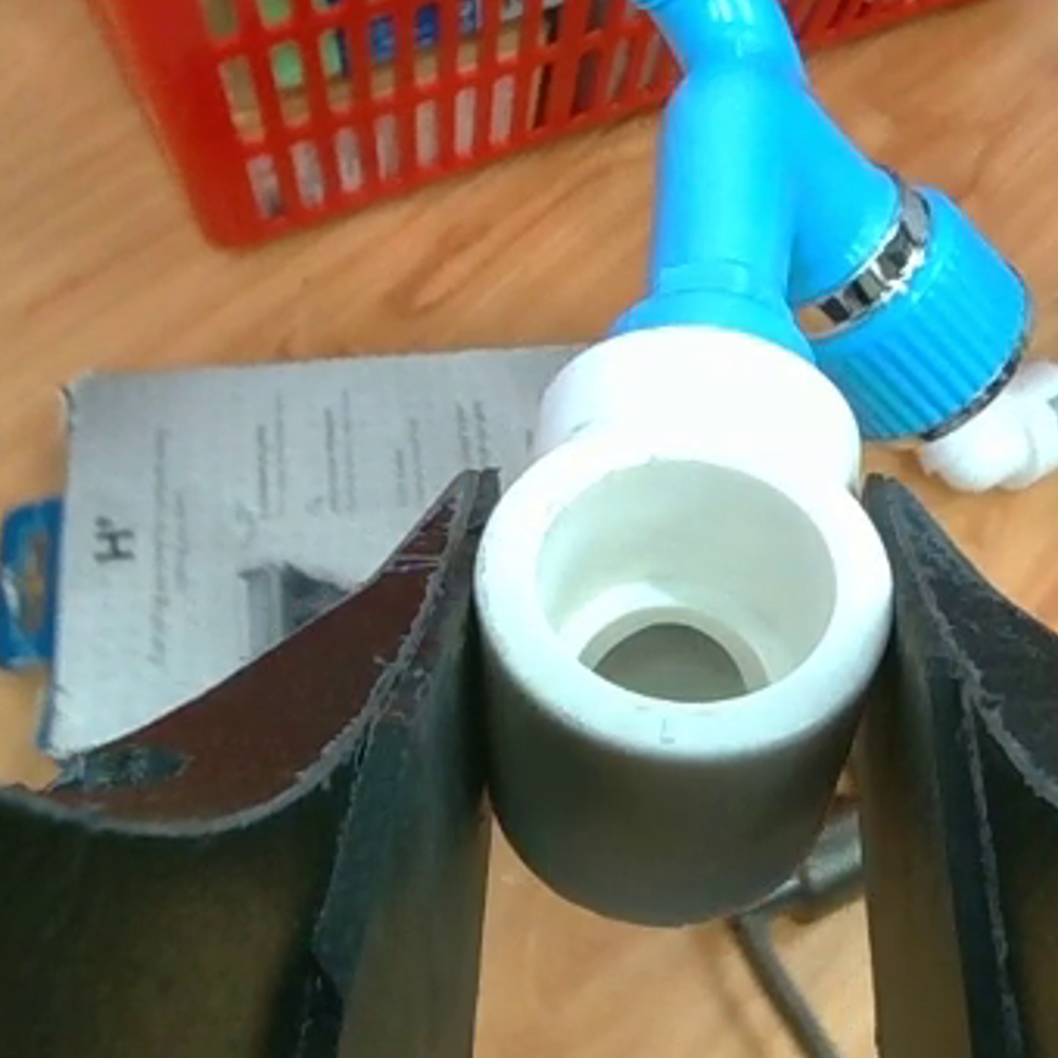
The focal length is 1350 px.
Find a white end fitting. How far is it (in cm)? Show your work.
Location: (679, 567)
Edges: (683, 328), (683, 922)
Size in the image = 922 − 328 = 594 px
Real size ≈ 5.7 cm
Distance from the camera = focal length × real size / size in the image = 1350 × 5.7 / 594 = 13.0 cm
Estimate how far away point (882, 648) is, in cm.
11.4
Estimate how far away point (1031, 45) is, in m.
0.597
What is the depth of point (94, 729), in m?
0.348
